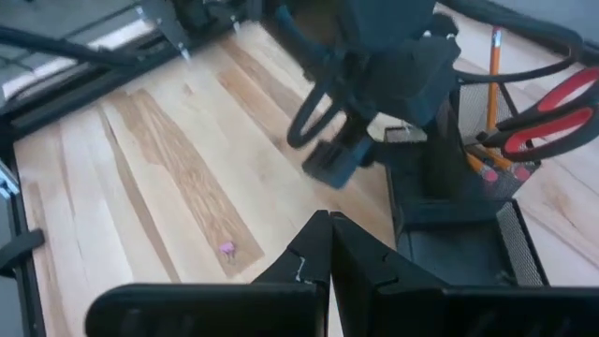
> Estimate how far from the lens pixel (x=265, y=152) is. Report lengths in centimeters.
40.5 centimeters
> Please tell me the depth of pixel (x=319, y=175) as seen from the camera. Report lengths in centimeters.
25.1 centimeters
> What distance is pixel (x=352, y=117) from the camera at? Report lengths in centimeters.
25.4 centimeters
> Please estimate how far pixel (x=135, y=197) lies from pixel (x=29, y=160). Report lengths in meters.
0.210 meters
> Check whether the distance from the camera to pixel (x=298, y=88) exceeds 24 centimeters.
yes
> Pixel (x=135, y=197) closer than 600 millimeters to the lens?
yes
